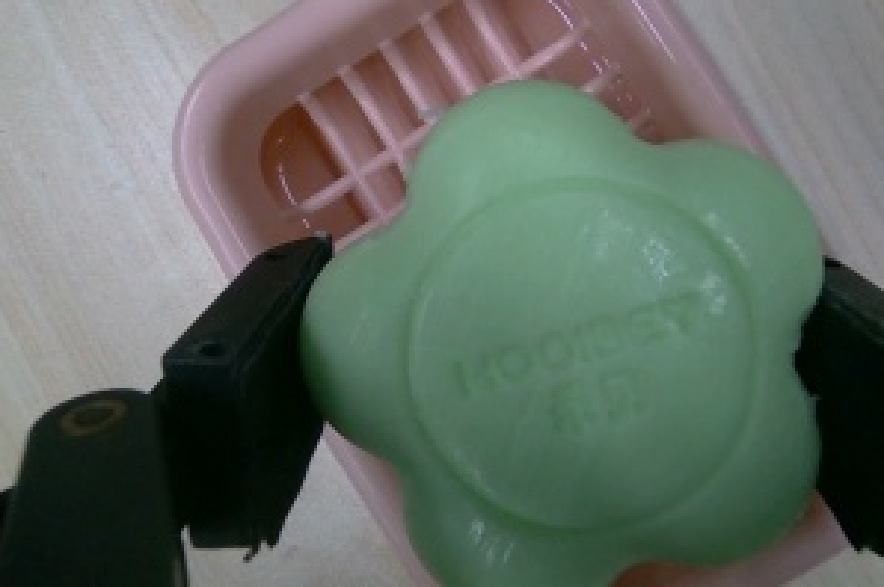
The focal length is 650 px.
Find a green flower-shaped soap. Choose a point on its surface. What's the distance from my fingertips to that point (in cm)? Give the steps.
Where the fingertips would meet: pixel (527, 268), depth ≈ 11.2 cm
Green flower-shaped soap: pixel (553, 330), depth ≈ 6.7 cm
Ahead = object depth - fingertip depth = 6.7 - 11.2 = -4.5 cm
Right of the fingertips ≈ -0.1 cm
Down from the fingertips ≈ 0.4 cm
Straight-line distance = √(ahead² + right² + down²) = √((-4.5)² + (-0.1)² + 0.4²) = 4.5 cm
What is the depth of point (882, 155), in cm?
13.2
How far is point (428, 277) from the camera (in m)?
0.068
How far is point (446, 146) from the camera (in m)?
0.072
